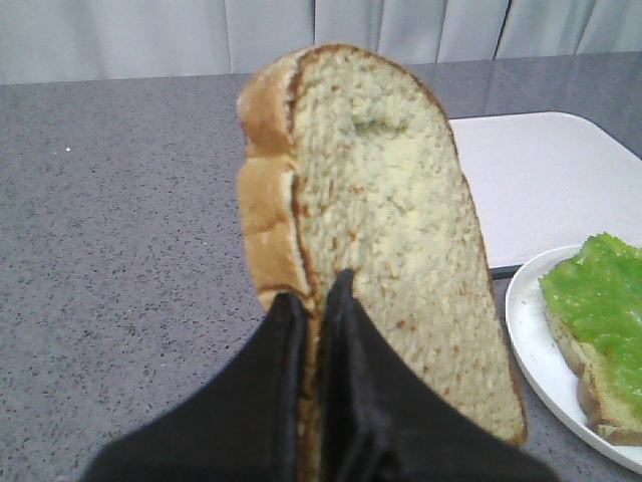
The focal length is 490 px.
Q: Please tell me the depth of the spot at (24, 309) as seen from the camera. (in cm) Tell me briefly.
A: The depth is 34.3 cm.
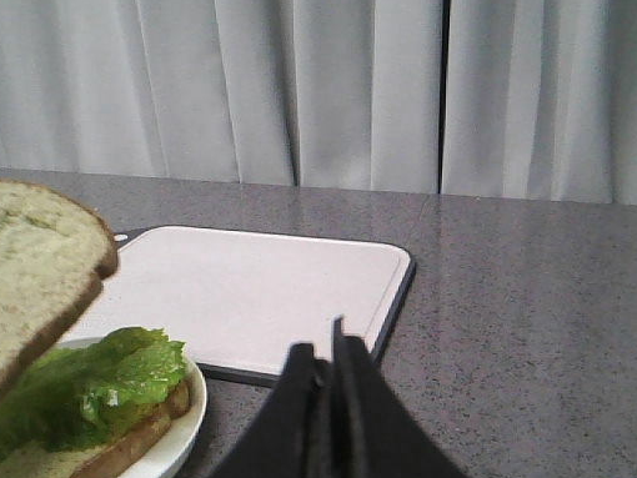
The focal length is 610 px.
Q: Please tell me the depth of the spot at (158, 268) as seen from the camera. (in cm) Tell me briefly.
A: The depth is 60.0 cm.
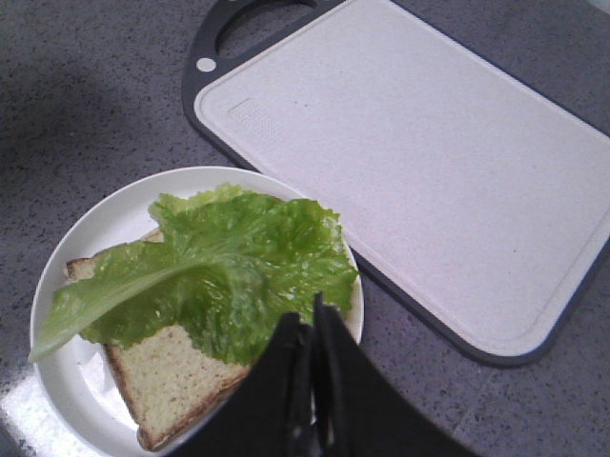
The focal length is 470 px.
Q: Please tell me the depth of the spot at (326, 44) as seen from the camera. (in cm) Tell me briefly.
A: The depth is 41.7 cm.
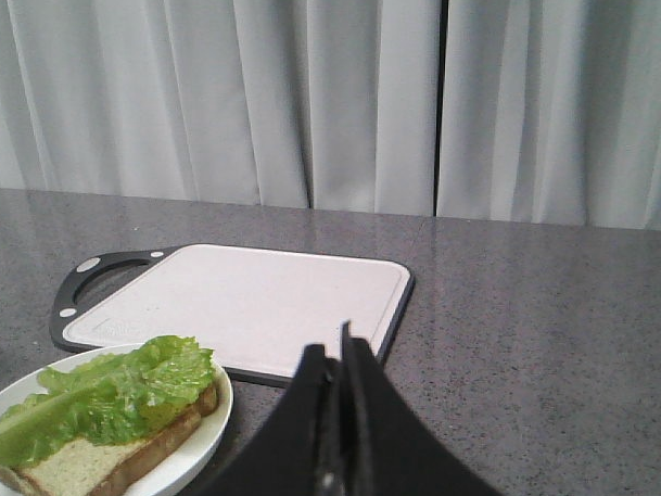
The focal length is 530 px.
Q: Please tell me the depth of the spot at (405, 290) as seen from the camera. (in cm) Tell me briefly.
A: The depth is 55.8 cm.
